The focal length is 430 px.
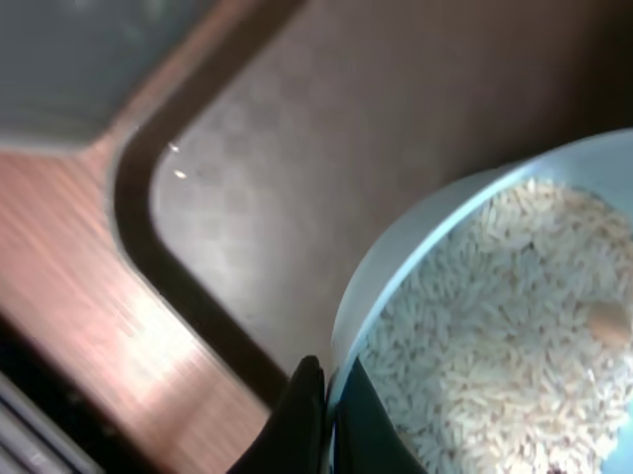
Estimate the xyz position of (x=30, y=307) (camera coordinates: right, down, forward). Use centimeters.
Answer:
(-14.2, 3.5, 21.5)

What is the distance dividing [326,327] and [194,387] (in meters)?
0.074

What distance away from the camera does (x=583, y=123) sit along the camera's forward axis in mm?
165

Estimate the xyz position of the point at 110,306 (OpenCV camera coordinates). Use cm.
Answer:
(-10.0, 3.4, 20.9)

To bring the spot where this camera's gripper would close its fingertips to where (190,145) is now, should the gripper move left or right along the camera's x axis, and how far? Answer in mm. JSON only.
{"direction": "left", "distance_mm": 57}

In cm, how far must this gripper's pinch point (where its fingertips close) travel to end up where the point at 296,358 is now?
10.8

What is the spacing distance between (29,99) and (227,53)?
74 mm

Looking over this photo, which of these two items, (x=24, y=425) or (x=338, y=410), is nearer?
(x=338, y=410)

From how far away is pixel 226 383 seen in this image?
20.8cm

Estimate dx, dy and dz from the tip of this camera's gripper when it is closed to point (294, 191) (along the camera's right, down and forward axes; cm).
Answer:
(-1.1, -5.4, 9.0)

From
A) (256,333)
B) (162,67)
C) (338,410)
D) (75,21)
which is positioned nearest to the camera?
(338,410)

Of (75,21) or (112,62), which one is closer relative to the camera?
(75,21)

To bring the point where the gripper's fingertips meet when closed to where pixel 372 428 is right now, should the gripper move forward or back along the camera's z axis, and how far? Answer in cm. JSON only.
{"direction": "back", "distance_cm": 2.9}

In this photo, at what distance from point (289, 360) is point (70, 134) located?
0.136 metres

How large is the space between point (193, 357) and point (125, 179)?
0.293ft

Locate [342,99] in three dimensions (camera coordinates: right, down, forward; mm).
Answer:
(11, -57, 176)

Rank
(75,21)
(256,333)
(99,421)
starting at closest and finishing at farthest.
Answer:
(75,21) → (256,333) → (99,421)

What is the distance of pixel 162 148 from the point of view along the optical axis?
0.189 meters

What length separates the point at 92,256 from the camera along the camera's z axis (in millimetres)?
205

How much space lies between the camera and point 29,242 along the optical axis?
8.19 inches

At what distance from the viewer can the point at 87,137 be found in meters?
0.188

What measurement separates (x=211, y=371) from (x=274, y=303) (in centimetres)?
4.9

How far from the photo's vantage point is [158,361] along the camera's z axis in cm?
21.1

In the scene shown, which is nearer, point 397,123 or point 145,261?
point 397,123

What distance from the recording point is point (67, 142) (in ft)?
0.596

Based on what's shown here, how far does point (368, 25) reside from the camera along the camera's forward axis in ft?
0.555

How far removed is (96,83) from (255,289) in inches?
4.12
